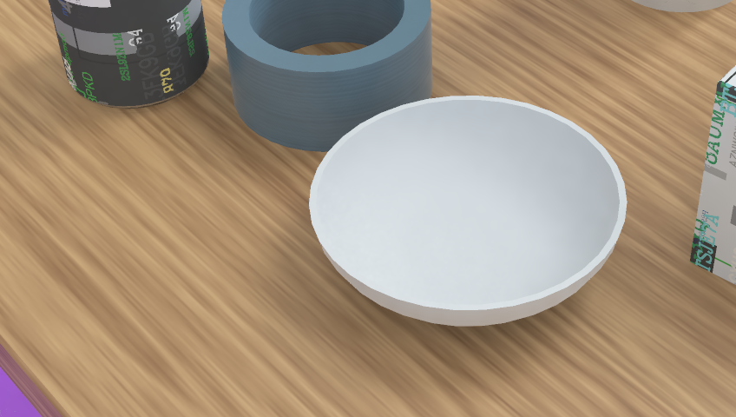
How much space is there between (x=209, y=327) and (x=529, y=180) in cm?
16.0

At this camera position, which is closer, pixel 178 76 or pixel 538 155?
pixel 538 155

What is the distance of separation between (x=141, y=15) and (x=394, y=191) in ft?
0.488

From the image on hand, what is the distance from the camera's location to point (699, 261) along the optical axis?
60.4 centimetres

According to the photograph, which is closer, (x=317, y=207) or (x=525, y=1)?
(x=317, y=207)

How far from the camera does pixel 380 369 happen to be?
0.573 meters

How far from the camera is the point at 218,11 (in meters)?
0.765

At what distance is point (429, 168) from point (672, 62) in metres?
0.154

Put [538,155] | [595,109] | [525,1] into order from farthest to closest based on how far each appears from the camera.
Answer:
1. [525,1]
2. [595,109]
3. [538,155]

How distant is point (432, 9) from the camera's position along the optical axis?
0.756 m

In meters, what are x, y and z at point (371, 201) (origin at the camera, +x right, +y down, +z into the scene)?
(0.001, -0.003, 0.630)

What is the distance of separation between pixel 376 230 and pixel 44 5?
26.8 centimetres

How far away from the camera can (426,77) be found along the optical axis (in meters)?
0.685

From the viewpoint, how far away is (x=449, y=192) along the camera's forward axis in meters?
0.643

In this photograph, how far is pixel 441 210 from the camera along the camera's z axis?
634mm

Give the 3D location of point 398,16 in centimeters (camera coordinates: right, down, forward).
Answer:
(1.5, -9.6, 70.0)

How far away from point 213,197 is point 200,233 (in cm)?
2.4

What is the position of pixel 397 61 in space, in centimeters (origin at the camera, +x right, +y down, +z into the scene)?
(1.4, -6.9, 65.4)

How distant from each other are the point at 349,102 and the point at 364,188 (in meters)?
0.047

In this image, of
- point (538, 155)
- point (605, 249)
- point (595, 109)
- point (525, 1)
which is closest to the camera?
point (605, 249)

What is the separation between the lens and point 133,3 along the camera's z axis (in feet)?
2.164

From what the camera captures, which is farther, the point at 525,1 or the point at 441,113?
the point at 525,1

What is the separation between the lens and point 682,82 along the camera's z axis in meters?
0.701
